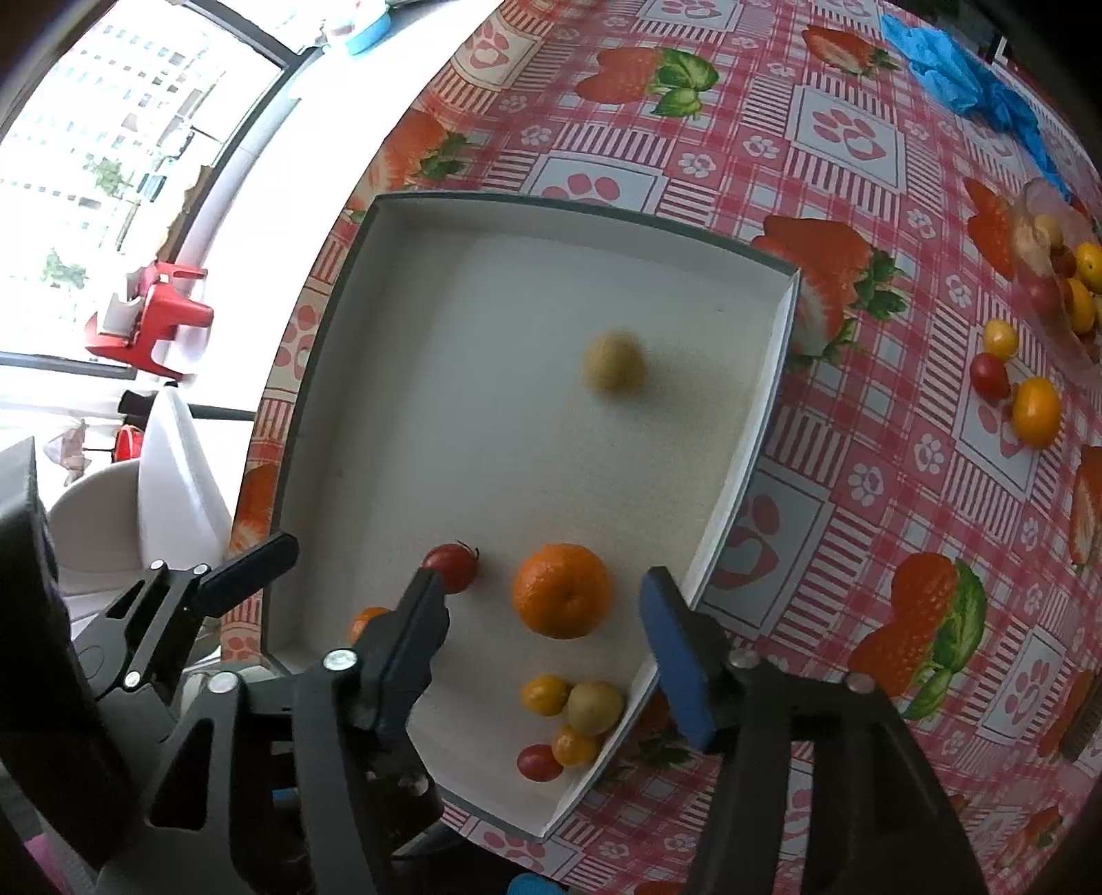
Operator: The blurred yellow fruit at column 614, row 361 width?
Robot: ~2.7 centimetres
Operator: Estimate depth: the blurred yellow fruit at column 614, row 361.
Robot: ~17.3 centimetres
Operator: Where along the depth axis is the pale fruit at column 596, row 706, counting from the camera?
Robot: ~16.8 centimetres
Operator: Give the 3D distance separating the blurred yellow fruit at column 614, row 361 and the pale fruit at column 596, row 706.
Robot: ~15.2 centimetres
